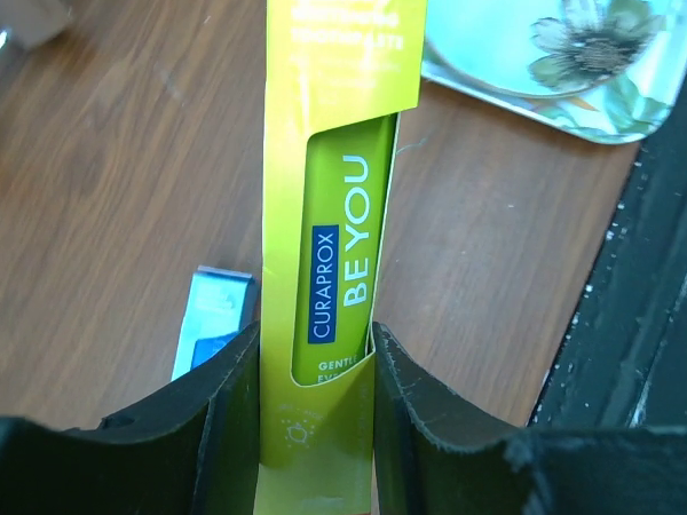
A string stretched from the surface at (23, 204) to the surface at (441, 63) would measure 32.0 cm.
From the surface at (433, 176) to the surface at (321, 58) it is 24.0 cm.
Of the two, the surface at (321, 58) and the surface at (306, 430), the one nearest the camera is the surface at (321, 58).
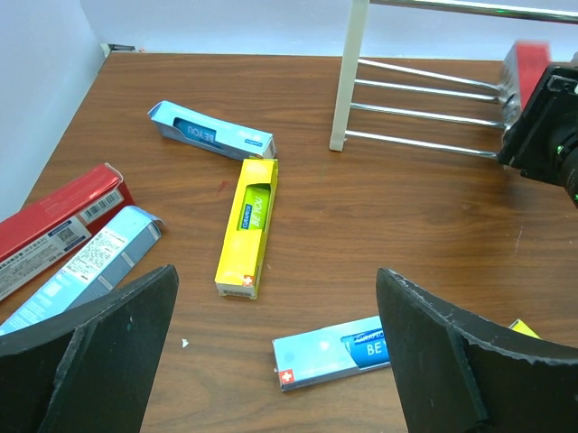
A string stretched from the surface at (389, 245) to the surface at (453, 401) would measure 31.8 cm.
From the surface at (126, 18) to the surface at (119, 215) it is 42.0 cm.
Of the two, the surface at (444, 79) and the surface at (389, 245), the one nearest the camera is the surface at (389, 245).
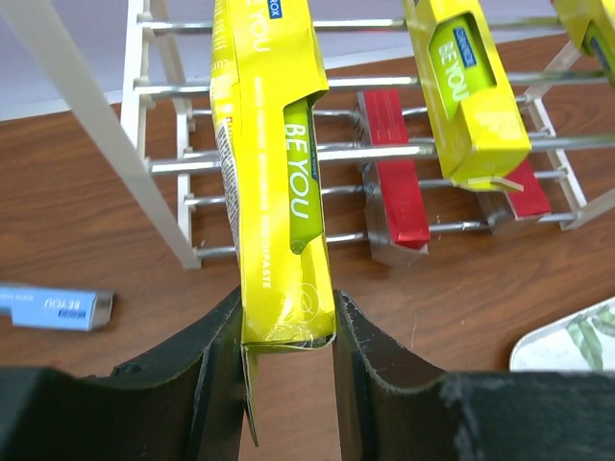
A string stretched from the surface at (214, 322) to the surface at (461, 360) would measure 35.2 cm.
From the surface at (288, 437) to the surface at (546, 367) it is 27.4 cm.
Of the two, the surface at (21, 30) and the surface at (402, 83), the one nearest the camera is the surface at (21, 30).
